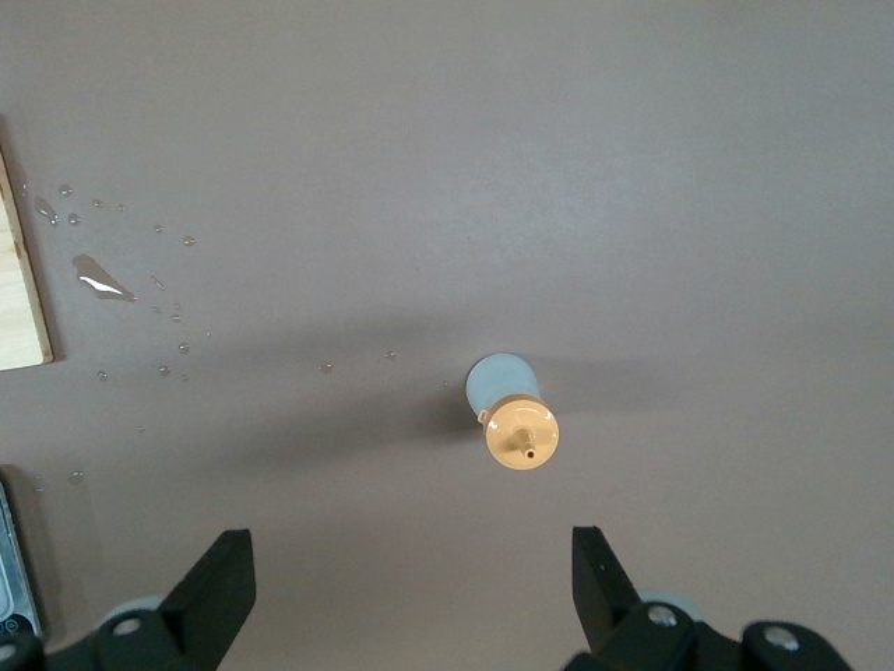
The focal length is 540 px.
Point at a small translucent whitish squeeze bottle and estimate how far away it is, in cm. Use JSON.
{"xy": [520, 425], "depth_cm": 39.0}
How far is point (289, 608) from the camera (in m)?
0.579
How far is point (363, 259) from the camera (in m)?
0.531
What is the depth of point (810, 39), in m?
0.507
